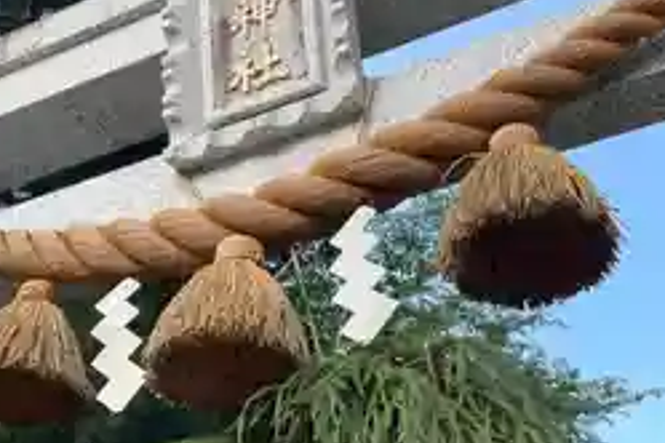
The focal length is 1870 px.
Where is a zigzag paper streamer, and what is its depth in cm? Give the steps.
Pixel: (361, 281)
Endpoints: (353, 214), (367, 342)
Apparent span = √((367 − 353)² + (342 − 214)²) = 129 px
True span ≈ 26.7 cm
Depth = focal length × true span / apparent span = 1870 × 26.7 / 129 = 387.0 cm
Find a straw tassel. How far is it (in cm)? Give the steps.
Pixel: (527, 225)
Endpoints: (463, 180), (599, 281)
Apparent span = √((599 − 463)² + (281 − 180)²) = 169 px
True span ≈ 34.1 cm
Depth = focal length × true span / apparent span = 1870 × 34.1 / 169 = 377.3 cm
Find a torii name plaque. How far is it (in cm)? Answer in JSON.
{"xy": [257, 6], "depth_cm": 462.1}
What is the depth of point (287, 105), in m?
4.366
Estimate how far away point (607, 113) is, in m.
4.082
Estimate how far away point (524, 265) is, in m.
3.876
